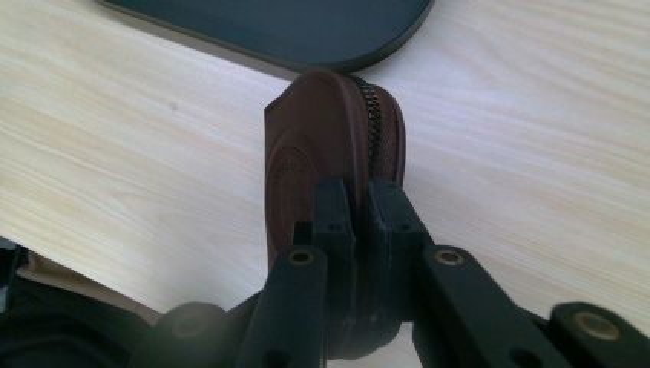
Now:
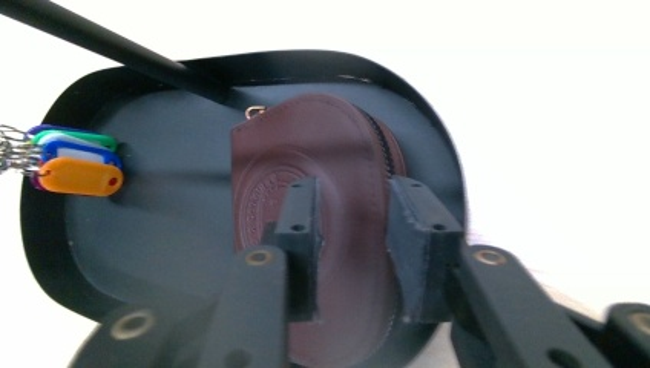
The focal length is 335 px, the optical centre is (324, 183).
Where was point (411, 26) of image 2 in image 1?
out of view
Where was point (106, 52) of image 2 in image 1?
out of view
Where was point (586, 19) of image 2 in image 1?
out of view
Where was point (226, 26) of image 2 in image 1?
out of view
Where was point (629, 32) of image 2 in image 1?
out of view
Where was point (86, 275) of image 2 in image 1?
out of view
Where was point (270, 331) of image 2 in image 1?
on the gripper
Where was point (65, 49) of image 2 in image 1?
out of view
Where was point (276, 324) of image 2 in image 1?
on the gripper
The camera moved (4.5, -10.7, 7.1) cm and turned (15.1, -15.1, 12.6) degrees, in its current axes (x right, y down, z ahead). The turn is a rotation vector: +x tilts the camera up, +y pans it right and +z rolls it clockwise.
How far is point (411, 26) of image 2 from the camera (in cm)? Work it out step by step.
Same point in image 1: out of view, so can't triangulate
Depth by eye ≈ 16.4 cm
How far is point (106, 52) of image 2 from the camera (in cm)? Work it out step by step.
Same point in image 1: out of view, so can't triangulate
Depth by eye ≈ 14.3 cm
